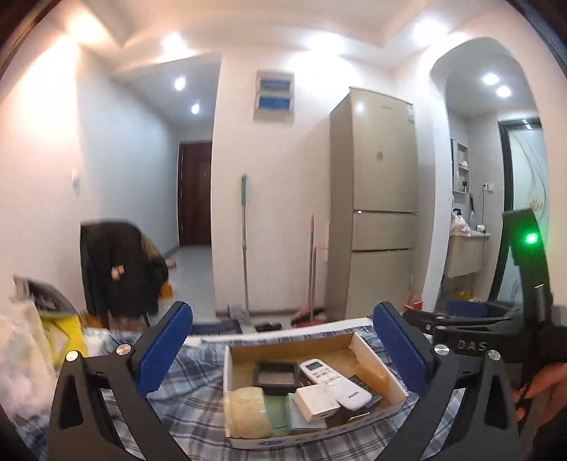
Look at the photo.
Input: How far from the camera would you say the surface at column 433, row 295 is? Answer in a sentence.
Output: The estimated depth of the surface at column 433, row 295 from the camera is 1564 mm.
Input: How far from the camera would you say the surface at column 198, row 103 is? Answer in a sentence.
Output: The estimated depth of the surface at column 198, row 103 from the camera is 2615 mm.
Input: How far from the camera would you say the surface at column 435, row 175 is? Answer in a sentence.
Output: The estimated depth of the surface at column 435, row 175 from the camera is 1348 mm.
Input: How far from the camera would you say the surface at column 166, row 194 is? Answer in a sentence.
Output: The estimated depth of the surface at column 166, row 194 from the camera is 3470 mm.
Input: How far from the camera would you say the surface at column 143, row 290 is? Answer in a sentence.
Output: The estimated depth of the surface at column 143, row 290 from the camera is 1168 mm.
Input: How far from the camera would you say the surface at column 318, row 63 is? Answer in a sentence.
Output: The estimated depth of the surface at column 318, row 63 from the camera is 1482 mm.
